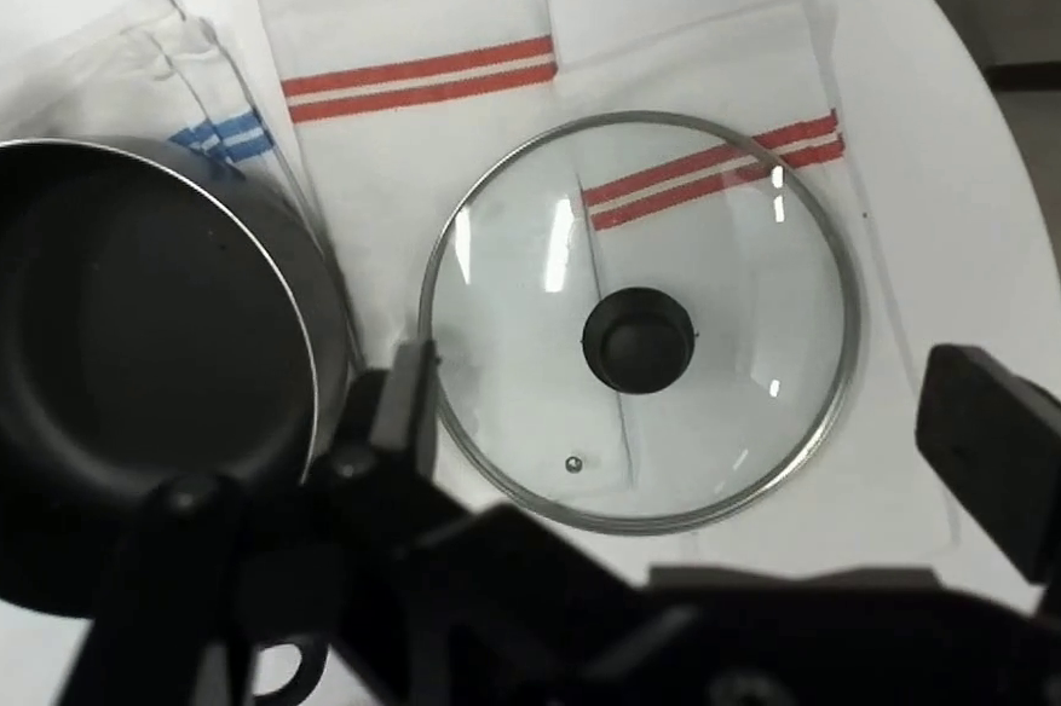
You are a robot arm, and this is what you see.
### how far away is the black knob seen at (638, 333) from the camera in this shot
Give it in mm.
~466 millimeters.

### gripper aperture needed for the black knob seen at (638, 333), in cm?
~6 centimeters.

